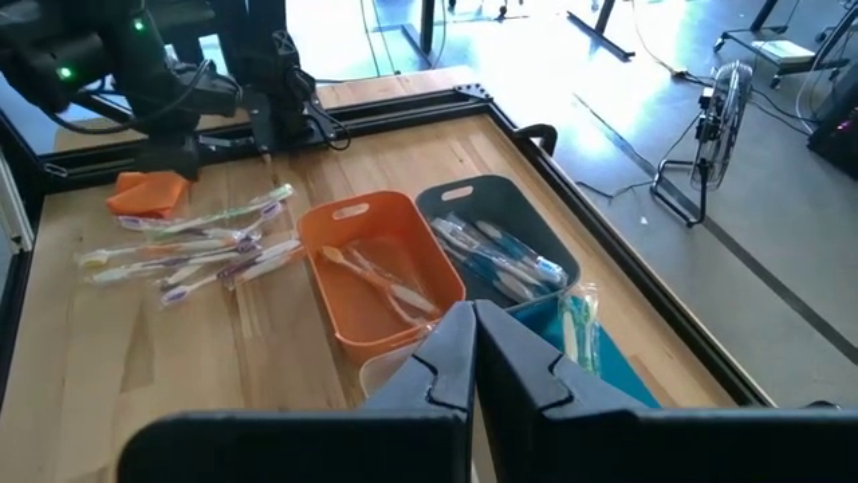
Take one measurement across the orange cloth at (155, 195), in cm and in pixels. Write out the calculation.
True span ~ 9.0 cm
Edge pixels: (114, 195), (181, 195)
Span in pixels = 181 - 114 = 67 px
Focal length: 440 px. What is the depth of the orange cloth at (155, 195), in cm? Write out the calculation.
Depth = focal length * true span / span in pixels = 440 * 9.0 / 67 = 59.1 cm
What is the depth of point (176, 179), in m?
0.635
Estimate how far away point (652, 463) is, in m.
0.036
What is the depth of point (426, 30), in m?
2.695
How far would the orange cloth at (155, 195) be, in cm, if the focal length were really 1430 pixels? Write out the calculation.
Depth = focal length * true span / span in pixels = 1430 * 9.0 / 67 = 192.1 cm
